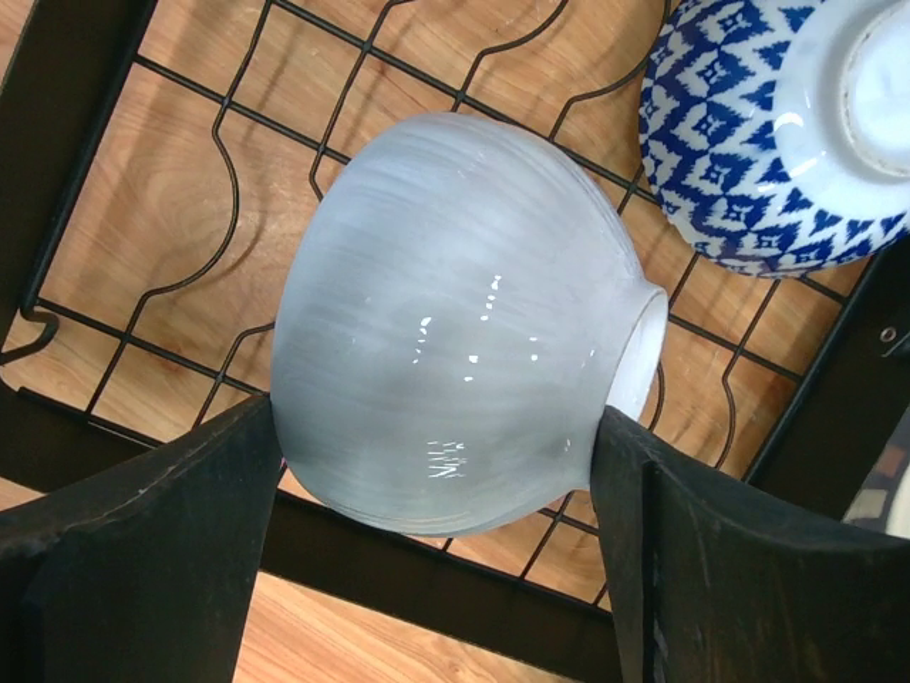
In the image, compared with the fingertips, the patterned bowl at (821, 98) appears higher.
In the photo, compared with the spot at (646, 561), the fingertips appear higher.
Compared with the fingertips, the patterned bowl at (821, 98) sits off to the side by 11 centimeters to the right.
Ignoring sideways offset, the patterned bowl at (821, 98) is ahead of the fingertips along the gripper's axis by 8 centimeters.
